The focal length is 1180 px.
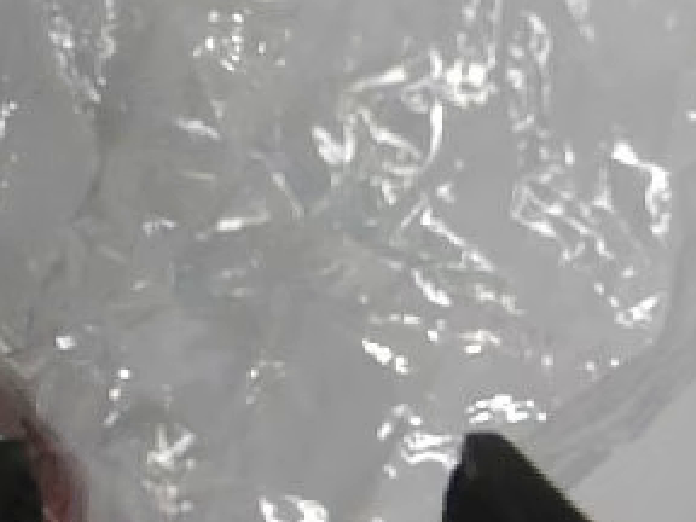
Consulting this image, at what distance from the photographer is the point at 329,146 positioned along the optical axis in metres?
0.186

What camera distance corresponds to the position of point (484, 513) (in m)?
0.102

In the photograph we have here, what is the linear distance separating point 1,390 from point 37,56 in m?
0.049

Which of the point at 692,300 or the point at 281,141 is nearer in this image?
the point at 281,141

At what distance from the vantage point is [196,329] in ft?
0.605

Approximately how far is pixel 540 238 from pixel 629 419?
0.055m

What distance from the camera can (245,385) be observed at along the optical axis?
7.44 inches

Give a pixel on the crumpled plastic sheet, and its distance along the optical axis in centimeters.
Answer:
(370, 242), 19.3 centimeters

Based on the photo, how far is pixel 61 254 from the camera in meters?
0.174

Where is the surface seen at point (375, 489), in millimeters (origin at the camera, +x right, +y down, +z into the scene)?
(5, 39, 203)

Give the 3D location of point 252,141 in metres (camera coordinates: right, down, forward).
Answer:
(-0.015, -0.018, 0.181)

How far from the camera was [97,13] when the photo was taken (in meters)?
0.163

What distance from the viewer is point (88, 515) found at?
18.1 cm

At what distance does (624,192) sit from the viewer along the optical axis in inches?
8.42

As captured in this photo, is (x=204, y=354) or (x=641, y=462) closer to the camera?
(x=204, y=354)

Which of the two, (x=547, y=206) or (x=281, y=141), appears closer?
(x=281, y=141)

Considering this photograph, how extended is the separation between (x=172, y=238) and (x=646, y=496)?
0.128 meters
